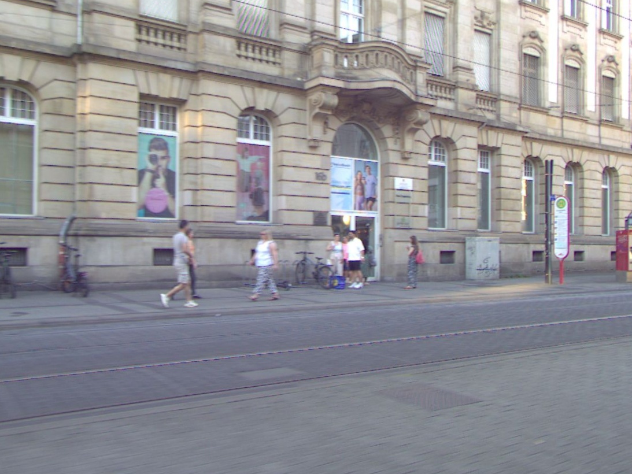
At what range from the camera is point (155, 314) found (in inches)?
400

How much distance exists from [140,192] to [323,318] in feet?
27.4

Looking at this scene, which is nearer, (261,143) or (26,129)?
(26,129)

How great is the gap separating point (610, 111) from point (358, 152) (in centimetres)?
1717

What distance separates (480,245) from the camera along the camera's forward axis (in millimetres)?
23431

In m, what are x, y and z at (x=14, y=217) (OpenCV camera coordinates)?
(-8.01, -0.51, 14.27)

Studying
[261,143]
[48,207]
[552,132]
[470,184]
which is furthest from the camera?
[552,132]

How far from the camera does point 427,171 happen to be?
82.8 ft

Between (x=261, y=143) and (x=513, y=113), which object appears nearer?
(x=261, y=143)

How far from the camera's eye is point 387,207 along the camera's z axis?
2147cm

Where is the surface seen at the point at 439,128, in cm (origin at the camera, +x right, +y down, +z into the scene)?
(475, -408, 2306)

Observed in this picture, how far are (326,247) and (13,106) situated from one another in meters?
10.4

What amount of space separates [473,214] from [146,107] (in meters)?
14.3

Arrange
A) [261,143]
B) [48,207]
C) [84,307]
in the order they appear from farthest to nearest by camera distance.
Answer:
1. [261,143]
2. [48,207]
3. [84,307]

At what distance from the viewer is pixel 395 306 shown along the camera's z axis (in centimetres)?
1277

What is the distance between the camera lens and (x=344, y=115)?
2065cm

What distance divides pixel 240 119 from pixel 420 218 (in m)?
8.28

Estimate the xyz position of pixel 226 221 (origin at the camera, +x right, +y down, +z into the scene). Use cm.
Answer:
(-276, -45, 1729)

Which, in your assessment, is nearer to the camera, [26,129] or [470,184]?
[26,129]

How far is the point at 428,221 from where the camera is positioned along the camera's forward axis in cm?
2523

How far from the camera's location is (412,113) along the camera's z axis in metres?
21.1

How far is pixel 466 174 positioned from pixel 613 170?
13.4 meters

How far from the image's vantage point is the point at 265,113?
1851cm
